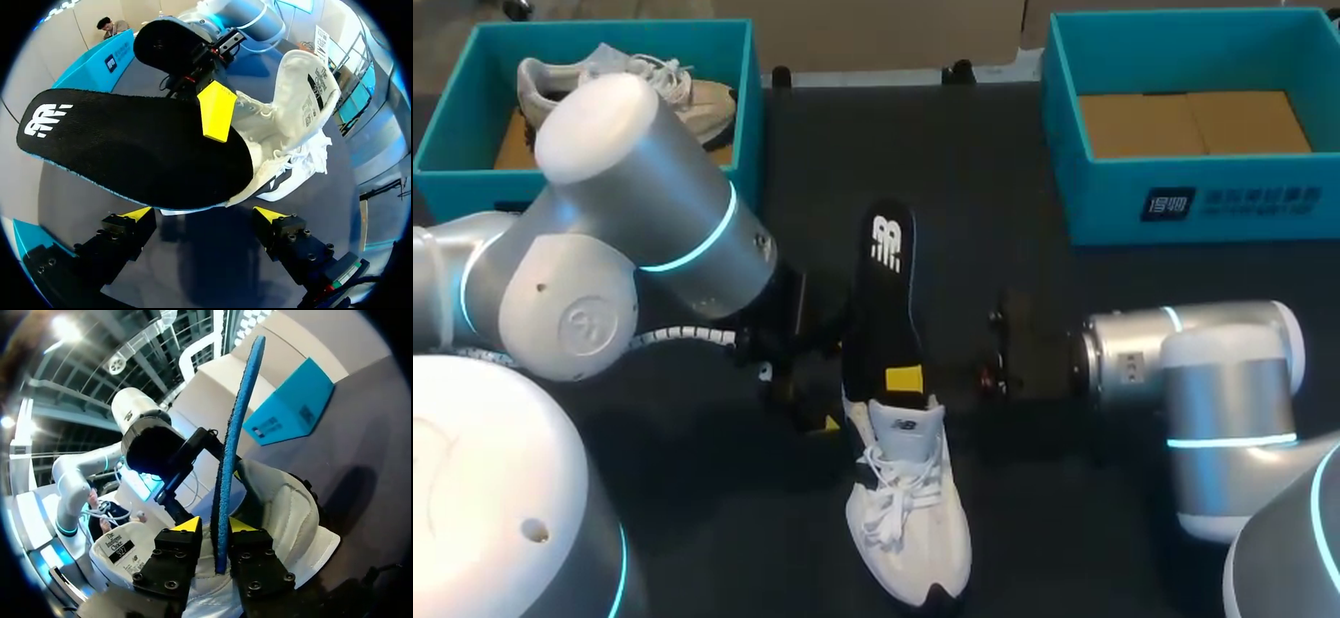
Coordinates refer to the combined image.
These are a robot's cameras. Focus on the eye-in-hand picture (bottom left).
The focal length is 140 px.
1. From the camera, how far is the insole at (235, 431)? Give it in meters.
0.084 meters
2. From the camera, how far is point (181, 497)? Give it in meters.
2.126 meters
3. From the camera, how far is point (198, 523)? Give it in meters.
0.106 meters
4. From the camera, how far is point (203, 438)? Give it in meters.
0.173 meters
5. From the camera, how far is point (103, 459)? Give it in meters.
0.414 meters
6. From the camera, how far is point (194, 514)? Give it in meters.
0.729 meters
